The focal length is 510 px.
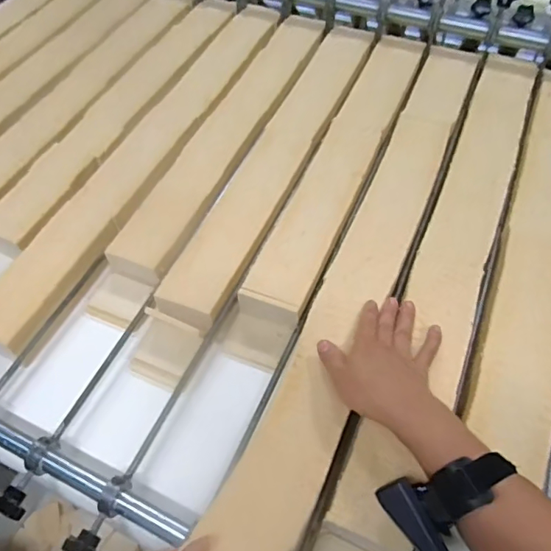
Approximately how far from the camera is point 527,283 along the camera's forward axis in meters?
0.581

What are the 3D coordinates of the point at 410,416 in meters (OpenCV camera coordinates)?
(0.115, 0.121, 0.439)

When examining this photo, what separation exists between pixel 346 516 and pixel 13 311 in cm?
41.7

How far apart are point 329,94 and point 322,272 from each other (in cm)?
29.1

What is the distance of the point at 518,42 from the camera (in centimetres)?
76.7

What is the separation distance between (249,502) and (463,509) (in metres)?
0.172

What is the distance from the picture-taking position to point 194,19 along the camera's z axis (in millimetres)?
839

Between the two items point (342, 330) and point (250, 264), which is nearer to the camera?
point (342, 330)

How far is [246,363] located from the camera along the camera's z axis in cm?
58.5

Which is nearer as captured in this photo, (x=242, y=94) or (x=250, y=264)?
(x=250, y=264)

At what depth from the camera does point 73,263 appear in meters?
0.617

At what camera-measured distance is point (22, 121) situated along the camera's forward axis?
2.417ft

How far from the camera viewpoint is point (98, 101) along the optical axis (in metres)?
0.748

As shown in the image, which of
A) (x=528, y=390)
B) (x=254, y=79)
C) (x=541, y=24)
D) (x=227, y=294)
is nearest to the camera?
(x=528, y=390)

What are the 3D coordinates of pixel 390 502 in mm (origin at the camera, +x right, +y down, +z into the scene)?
(95, 188, 420)

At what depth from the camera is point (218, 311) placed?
0.582 meters

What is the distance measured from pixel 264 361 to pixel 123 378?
0.166 meters

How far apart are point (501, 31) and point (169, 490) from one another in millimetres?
760

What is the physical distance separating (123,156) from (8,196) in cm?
16.1

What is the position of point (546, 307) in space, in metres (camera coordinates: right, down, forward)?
(0.288, 0.035, 0.562)

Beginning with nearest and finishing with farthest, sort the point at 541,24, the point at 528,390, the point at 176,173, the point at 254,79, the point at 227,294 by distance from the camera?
1. the point at 528,390
2. the point at 227,294
3. the point at 176,173
4. the point at 254,79
5. the point at 541,24

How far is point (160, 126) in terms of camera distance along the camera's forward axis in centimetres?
71.2

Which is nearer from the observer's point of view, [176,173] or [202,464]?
[202,464]
